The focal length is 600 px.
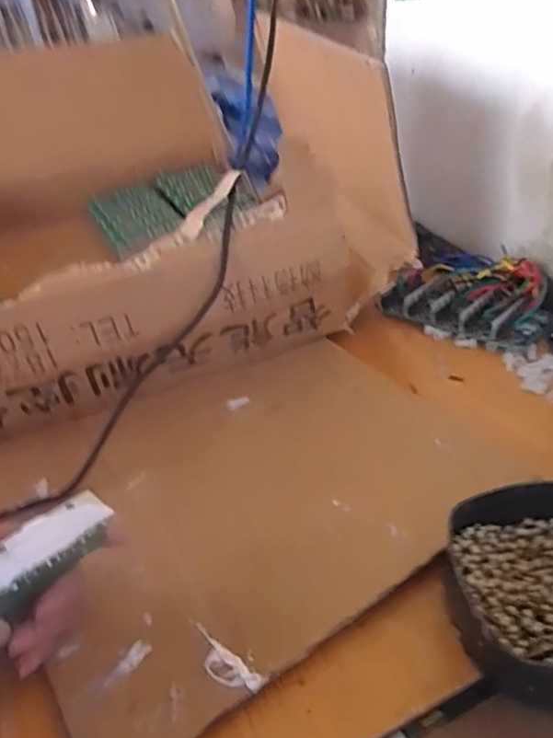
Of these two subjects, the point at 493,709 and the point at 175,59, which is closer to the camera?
the point at 493,709

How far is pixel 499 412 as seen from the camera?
501mm

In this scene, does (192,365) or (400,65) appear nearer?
(192,365)

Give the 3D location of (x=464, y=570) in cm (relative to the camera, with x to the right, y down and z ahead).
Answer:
(11.2, 12.0, 34.4)

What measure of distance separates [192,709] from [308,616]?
80 millimetres

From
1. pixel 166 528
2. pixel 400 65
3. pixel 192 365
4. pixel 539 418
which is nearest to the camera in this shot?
pixel 166 528

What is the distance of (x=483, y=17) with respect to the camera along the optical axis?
0.647 meters

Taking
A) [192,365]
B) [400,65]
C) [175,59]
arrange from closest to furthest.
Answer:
1. [192,365]
2. [400,65]
3. [175,59]

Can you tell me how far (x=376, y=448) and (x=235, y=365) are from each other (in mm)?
169

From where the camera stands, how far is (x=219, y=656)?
1.100ft

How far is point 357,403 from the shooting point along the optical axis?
50.7 centimetres

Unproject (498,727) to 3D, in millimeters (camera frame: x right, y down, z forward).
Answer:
(119, 193, 304)

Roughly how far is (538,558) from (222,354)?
317 mm

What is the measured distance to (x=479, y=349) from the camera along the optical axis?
22.80 inches

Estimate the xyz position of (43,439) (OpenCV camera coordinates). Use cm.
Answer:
(-19.6, 6.3, 52.3)

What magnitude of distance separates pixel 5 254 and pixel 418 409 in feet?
1.846

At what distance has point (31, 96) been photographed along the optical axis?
3.054 feet

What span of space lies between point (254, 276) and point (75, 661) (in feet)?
1.040

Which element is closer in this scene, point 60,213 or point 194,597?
point 194,597

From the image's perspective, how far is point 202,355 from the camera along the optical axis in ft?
1.812

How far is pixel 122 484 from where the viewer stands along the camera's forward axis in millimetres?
467

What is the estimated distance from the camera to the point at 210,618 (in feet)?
1.173

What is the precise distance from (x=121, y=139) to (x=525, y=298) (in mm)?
712
